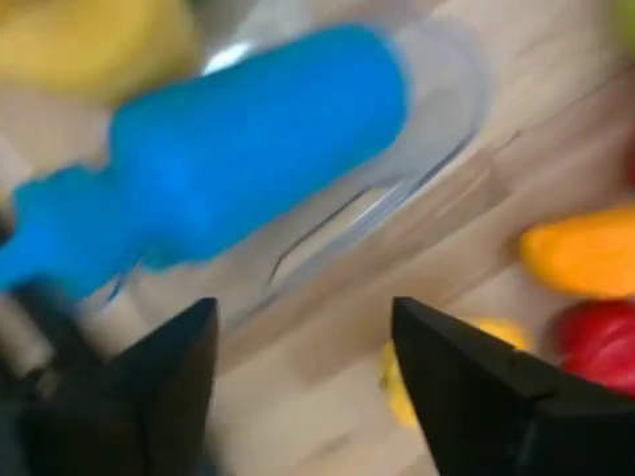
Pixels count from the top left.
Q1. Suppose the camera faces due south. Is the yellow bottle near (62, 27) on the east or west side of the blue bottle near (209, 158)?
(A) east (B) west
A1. A

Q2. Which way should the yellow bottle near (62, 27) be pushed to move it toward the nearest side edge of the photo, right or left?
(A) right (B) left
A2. B

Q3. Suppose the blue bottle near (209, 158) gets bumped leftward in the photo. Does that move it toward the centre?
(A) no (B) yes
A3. A

